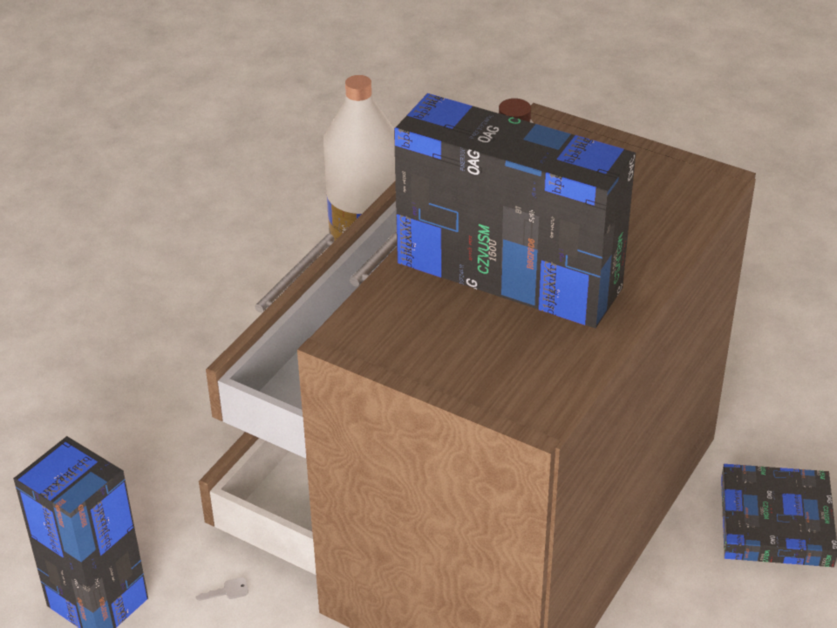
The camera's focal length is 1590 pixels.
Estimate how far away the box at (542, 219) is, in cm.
141.1
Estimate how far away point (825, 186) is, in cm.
217.4
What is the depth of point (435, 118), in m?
1.392
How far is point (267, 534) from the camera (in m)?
1.658
